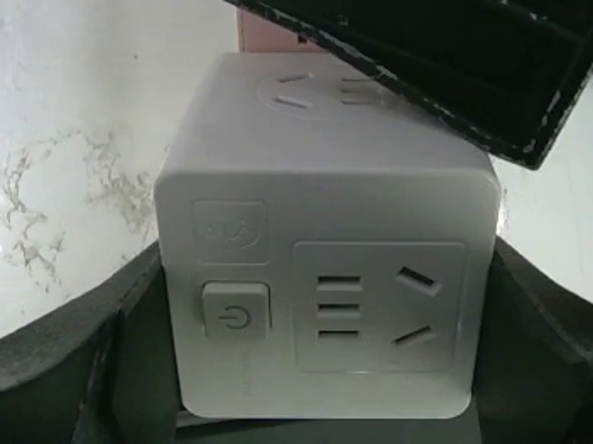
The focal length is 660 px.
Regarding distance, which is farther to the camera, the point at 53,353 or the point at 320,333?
the point at 320,333

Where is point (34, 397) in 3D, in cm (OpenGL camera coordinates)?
(-2.6, -1.7, -6.8)

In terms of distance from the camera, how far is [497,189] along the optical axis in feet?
0.356

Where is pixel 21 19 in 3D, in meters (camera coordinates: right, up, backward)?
(-0.099, 0.073, -0.238)

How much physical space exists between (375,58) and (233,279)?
0.047m

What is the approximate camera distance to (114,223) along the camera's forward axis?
10.71 inches

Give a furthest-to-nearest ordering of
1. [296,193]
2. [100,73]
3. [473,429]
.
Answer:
[473,429]
[100,73]
[296,193]

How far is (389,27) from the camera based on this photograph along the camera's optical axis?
0.115 m

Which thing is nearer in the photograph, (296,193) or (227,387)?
(296,193)

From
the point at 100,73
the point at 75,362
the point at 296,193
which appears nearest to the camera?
the point at 75,362

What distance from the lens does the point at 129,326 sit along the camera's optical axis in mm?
95

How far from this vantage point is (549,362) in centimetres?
8.3

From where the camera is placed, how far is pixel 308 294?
119 millimetres

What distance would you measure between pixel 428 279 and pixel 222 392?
0.045m

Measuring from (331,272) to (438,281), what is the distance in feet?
0.062

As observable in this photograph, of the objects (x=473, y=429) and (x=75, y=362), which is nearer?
(x=75, y=362)

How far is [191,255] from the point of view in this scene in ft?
0.378

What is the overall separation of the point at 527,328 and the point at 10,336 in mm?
70

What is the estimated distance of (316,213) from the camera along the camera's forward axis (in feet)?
0.362

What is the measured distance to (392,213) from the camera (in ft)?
0.361

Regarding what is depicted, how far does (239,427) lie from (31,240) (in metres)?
0.129

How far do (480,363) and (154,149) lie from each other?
17.9cm

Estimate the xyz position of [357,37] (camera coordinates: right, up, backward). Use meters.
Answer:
(0.011, 0.034, -0.118)
